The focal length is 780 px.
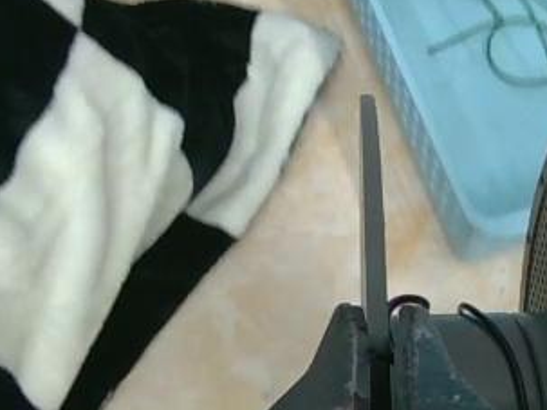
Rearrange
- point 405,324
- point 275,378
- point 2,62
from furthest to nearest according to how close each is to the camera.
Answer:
point 275,378, point 2,62, point 405,324

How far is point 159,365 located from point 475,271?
186mm

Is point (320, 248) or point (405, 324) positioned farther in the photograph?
point (320, 248)

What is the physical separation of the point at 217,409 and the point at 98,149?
15.6cm

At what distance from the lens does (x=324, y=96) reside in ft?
1.627

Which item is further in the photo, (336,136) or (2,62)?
(336,136)

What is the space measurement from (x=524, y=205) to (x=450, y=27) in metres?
0.132

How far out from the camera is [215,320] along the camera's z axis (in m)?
0.448

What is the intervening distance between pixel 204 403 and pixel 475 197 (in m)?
0.195

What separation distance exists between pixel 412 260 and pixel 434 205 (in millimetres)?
35

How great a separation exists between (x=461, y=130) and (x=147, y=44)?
19.3cm

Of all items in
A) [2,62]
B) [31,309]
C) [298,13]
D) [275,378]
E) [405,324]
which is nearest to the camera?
[405,324]

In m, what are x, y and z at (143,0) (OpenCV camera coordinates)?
(-0.081, -0.131, 0.521)

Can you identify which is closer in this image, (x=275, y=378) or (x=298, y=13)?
(x=275, y=378)

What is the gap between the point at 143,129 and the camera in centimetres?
39.3

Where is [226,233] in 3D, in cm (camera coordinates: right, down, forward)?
(-2.5, 1.6, 45.1)

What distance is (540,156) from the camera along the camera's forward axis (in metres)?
0.464

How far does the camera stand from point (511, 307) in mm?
432

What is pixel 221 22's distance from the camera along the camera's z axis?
0.506 meters

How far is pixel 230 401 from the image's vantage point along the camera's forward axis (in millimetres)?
430

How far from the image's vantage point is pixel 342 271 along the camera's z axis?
1.484 feet

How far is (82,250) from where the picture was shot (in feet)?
1.235

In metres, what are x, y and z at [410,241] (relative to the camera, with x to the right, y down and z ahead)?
(0.082, 0.021, 0.454)
